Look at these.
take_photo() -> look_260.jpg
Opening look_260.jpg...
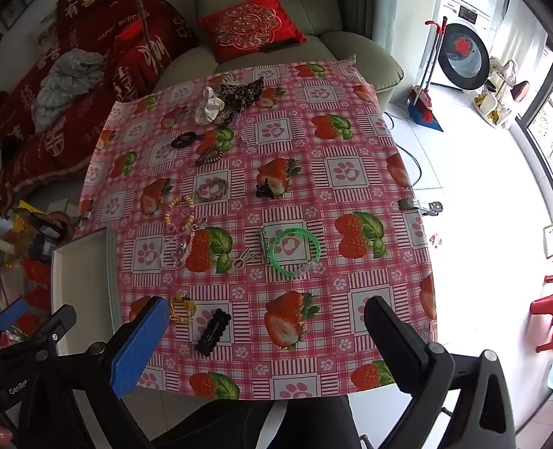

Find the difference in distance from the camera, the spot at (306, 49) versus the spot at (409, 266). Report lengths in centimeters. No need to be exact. by 42 cm
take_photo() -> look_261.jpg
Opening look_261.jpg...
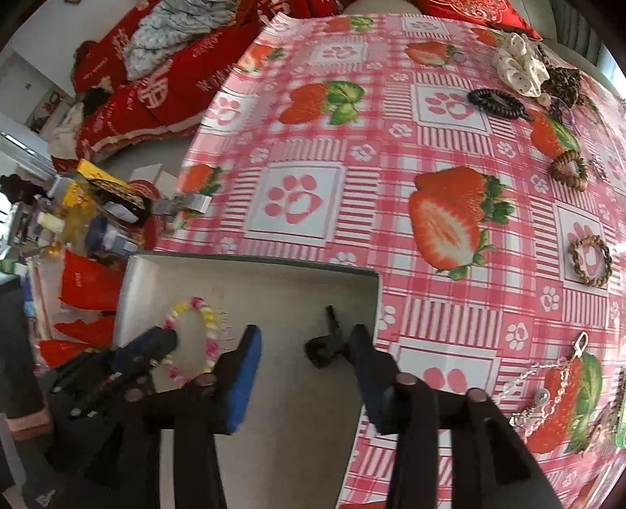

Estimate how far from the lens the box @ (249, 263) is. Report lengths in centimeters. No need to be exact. Close to 15 cm.
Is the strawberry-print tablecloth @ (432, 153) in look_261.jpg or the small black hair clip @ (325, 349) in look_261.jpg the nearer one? It looks like the small black hair clip is nearer.
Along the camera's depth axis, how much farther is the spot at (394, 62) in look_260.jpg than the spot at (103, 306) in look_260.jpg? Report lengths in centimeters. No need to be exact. Approximately 29 cm.
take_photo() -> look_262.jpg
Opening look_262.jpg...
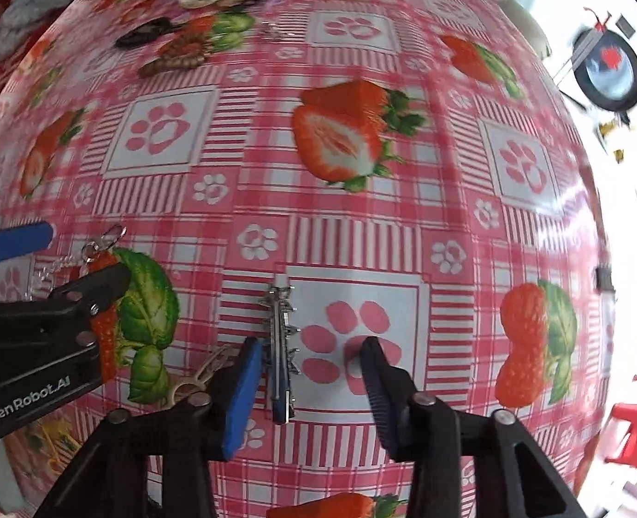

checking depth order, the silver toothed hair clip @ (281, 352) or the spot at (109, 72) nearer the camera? The silver toothed hair clip @ (281, 352) is closer.
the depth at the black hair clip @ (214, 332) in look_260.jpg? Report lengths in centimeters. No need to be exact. About 32 cm.
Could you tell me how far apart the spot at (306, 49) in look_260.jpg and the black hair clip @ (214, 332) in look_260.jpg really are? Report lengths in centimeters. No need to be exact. Somewhere around 102 cm.
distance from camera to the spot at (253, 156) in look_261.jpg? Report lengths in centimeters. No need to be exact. It's roughly 22 cm from the lens.
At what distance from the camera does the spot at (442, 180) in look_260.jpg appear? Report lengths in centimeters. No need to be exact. Approximately 98 cm.
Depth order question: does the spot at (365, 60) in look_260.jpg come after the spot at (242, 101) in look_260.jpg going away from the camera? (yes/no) Yes.
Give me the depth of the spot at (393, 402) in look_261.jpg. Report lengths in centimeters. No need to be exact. Close to 7 cm.
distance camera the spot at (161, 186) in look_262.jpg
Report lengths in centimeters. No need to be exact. Roughly 14 cm from the viewpoint.
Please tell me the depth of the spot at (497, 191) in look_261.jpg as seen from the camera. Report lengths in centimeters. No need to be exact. 15 cm, roughly.
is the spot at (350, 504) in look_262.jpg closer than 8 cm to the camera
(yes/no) No.
